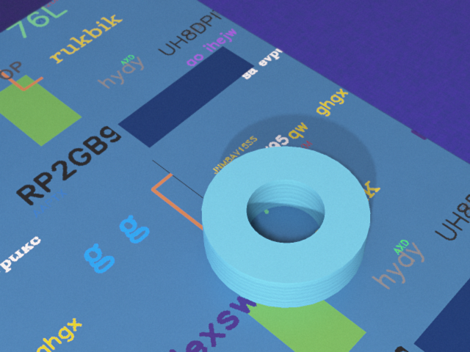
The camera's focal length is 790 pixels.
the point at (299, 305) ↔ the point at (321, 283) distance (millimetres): 16
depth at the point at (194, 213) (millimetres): 347
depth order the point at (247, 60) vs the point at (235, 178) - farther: point at (247, 60)
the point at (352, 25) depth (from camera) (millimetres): 1689
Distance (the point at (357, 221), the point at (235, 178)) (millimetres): 54
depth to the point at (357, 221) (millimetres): 319
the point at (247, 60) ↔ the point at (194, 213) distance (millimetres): 99
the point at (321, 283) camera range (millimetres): 307
